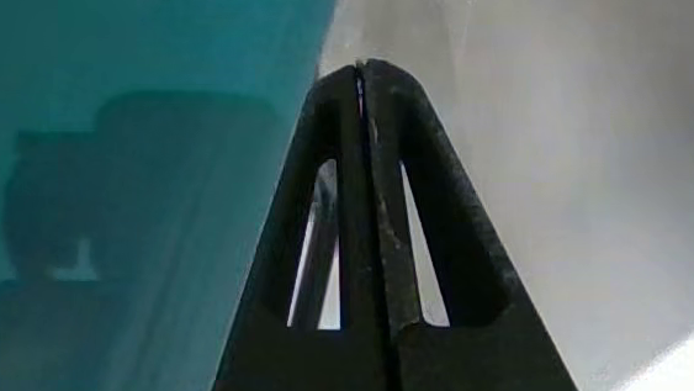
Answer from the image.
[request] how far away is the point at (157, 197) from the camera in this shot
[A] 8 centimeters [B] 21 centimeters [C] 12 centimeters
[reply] B
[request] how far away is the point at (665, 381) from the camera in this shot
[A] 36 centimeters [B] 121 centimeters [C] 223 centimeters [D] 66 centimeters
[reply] D
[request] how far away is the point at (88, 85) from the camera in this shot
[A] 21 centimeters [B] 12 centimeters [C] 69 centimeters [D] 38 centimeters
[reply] A
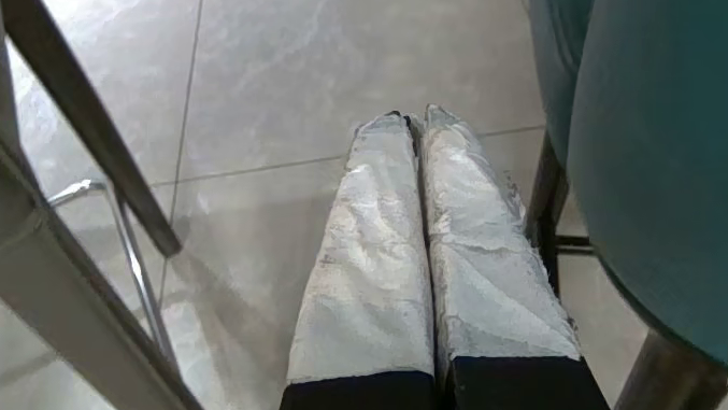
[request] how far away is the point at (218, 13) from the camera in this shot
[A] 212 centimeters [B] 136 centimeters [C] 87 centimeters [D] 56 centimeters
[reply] B
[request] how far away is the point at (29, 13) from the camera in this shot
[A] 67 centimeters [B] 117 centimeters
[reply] A
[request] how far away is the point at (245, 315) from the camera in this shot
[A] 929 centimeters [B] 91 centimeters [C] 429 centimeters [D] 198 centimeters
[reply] B
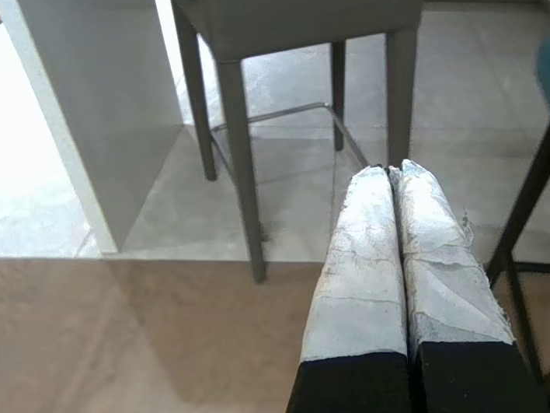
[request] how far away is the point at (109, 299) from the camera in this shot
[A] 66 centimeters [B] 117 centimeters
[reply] B
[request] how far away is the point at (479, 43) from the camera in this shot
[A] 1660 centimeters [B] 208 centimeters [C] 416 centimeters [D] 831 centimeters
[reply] B
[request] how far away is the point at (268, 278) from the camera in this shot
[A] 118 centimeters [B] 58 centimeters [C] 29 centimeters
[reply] A
